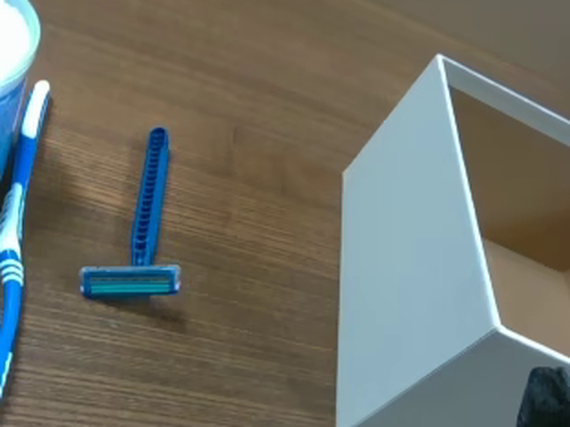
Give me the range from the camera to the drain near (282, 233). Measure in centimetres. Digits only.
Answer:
Not in view
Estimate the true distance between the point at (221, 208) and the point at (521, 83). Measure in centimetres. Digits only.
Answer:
47
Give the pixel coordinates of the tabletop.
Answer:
(254, 95)
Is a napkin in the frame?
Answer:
No
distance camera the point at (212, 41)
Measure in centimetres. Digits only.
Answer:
43
